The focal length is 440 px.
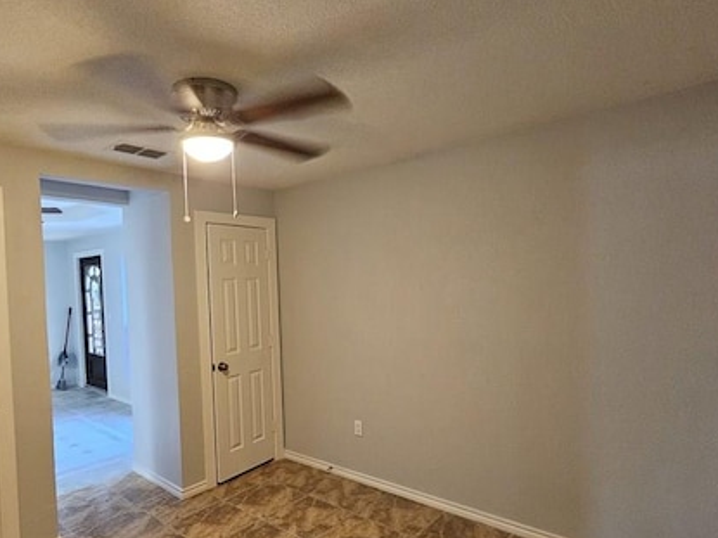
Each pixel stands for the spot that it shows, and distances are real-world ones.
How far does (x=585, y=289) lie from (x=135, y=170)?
283cm

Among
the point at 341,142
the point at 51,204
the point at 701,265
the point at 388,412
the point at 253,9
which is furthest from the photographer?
the point at 51,204

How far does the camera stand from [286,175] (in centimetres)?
337

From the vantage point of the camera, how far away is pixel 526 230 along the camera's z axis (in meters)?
2.61

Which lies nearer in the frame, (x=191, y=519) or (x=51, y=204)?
(x=191, y=519)

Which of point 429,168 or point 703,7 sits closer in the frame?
point 703,7

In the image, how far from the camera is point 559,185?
251 cm

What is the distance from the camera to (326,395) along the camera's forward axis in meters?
3.54

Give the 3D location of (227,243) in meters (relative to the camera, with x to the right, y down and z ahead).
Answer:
(-1.05, -0.19, 3.47)

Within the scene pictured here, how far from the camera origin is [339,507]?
9.51 feet

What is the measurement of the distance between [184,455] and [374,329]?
5.48 feet

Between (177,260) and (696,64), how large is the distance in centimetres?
301

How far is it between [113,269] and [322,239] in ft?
12.6

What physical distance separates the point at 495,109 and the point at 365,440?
2379mm

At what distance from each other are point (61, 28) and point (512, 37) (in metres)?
1.49

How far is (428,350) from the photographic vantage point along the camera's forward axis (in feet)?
9.76

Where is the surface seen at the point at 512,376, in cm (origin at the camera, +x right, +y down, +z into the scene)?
(89, 64, 263)

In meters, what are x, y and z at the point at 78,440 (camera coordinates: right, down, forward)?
(-2.95, 1.81, 4.33)

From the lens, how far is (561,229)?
98.2 inches

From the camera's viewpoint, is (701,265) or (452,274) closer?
(701,265)

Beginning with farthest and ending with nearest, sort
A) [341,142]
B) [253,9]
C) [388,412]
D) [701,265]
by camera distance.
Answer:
[388,412] > [341,142] > [701,265] > [253,9]

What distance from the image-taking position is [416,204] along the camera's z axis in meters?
3.04

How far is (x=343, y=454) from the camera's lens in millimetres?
3421
